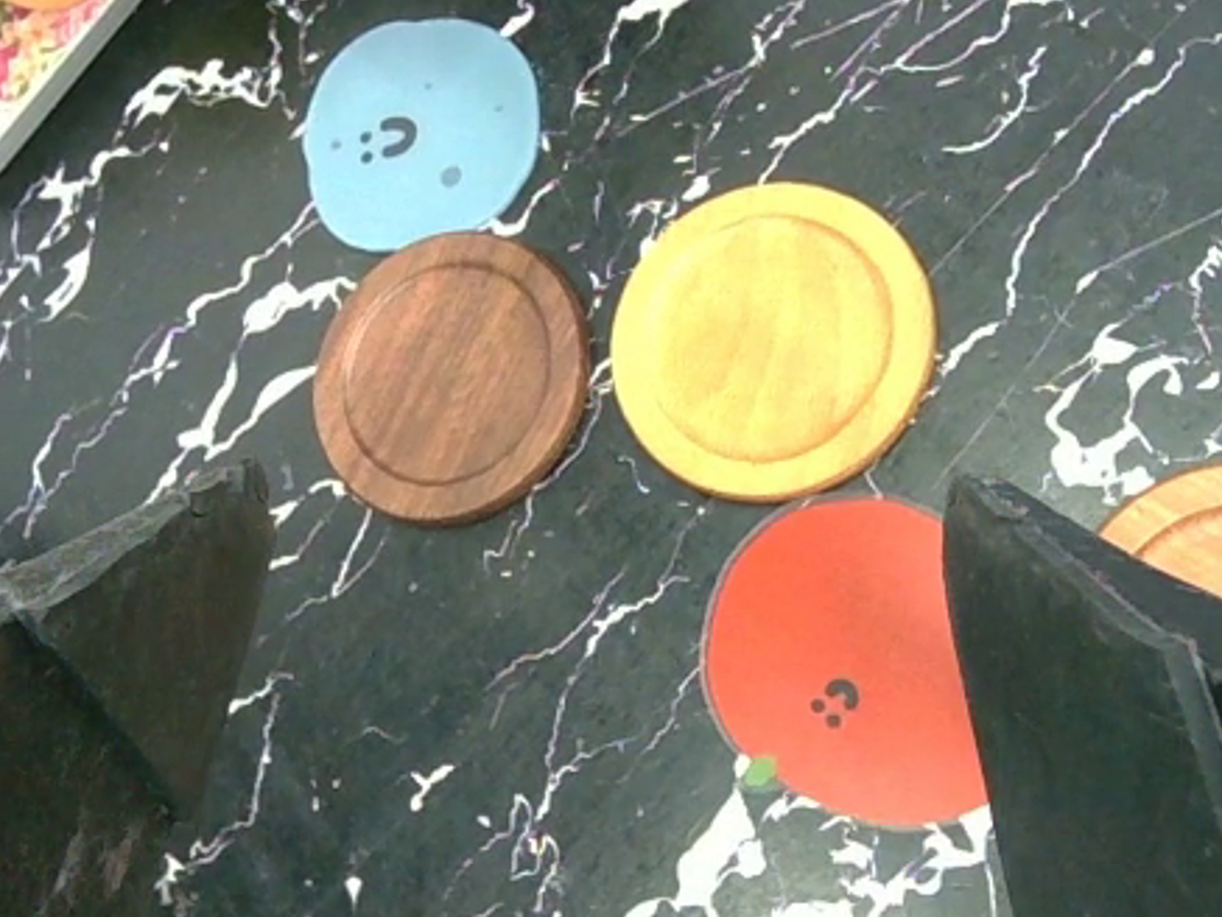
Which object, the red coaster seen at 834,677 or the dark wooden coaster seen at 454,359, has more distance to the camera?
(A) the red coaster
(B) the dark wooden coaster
(B)

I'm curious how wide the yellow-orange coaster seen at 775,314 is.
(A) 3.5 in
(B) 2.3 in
(A)

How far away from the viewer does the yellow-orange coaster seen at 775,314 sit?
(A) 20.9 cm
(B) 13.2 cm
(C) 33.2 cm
(C)

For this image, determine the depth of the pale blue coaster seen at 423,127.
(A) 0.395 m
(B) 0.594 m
(A)

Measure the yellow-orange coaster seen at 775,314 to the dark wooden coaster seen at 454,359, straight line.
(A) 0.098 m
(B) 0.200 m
(A)

